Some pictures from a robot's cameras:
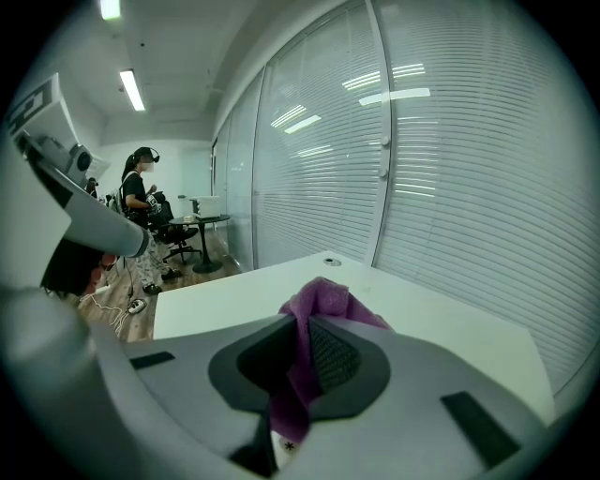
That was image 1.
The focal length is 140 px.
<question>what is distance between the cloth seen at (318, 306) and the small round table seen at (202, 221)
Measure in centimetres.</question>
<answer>183.5 centimetres</answer>
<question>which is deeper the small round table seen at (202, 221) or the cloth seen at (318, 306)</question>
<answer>the small round table</answer>
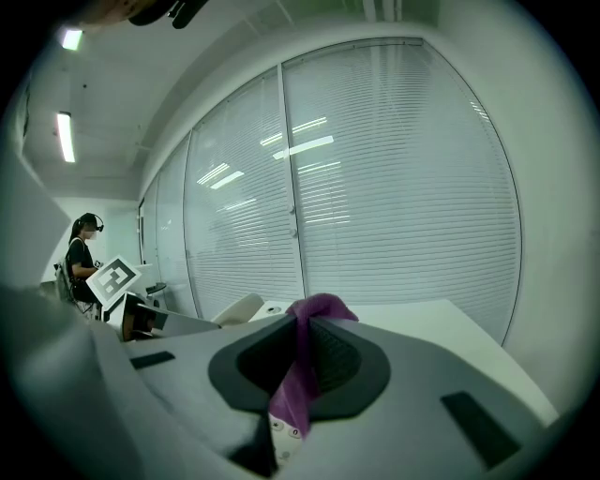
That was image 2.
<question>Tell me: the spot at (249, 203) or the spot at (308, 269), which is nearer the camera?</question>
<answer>the spot at (308, 269)</answer>
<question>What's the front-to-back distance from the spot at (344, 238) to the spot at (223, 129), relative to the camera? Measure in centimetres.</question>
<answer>29.8 centimetres</answer>
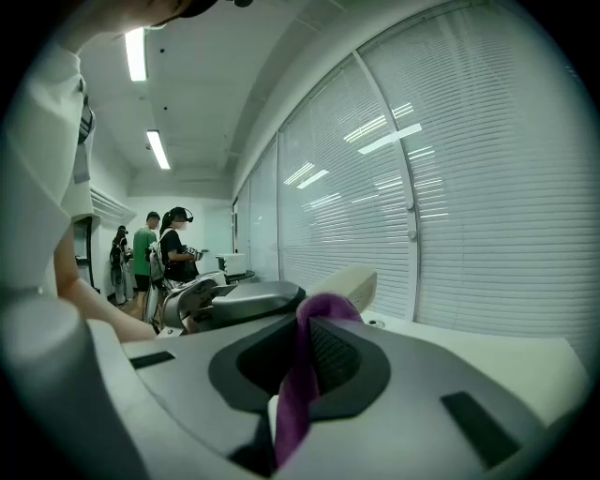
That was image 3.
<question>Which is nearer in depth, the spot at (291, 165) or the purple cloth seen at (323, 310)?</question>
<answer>the purple cloth seen at (323, 310)</answer>
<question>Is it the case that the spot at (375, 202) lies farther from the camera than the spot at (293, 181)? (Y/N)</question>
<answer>N</answer>
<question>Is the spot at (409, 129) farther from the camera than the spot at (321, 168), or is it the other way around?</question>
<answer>the spot at (321, 168)</answer>
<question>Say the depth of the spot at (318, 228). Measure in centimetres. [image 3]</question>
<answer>89.7 centimetres</answer>
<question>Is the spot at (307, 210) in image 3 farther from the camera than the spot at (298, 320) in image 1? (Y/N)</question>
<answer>Y</answer>
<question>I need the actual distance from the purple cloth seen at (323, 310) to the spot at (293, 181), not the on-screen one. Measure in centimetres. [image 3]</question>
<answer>117.7 centimetres</answer>
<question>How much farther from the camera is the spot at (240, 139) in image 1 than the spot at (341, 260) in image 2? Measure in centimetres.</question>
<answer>81.9 centimetres</answer>
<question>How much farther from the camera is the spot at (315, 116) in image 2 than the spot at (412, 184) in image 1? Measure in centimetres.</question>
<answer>21.7 centimetres</answer>
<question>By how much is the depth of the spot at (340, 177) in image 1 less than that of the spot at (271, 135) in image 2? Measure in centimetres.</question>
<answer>12.8 centimetres</answer>
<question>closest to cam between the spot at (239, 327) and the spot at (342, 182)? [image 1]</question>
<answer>the spot at (239, 327)</answer>
